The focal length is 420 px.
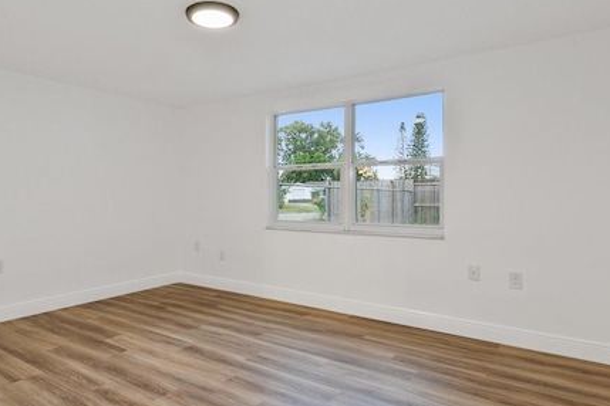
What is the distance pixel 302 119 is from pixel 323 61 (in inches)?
40.7

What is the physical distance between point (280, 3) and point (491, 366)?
2625mm

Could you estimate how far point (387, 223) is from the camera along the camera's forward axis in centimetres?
394

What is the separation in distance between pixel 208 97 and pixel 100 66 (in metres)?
1.36

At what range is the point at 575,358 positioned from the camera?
3.04 metres

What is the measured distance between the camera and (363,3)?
2440mm

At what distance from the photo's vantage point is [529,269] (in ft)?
10.5

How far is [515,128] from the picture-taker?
3.24m

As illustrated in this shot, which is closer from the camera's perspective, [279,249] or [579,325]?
[579,325]

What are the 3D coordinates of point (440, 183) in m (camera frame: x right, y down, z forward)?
(1.12, -0.17, 3.64)

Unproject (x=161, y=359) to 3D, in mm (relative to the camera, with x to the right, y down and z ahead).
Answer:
(-981, 1065, 2753)

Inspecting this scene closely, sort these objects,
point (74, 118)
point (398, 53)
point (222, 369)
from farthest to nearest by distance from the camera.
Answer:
point (74, 118)
point (398, 53)
point (222, 369)

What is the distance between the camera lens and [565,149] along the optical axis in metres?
3.07

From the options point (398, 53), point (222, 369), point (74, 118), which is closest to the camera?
point (222, 369)

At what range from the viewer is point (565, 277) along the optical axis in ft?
10.1

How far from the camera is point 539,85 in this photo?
124 inches

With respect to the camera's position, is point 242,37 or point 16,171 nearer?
point 242,37

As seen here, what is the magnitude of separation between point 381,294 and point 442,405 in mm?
1513

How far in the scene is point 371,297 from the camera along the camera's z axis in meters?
3.84

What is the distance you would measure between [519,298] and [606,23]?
1.93 meters

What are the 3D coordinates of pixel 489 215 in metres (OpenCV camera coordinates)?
(1.40, 0.09, 3.34)

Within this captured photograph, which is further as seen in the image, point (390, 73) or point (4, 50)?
point (390, 73)

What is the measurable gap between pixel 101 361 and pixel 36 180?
2.00 m
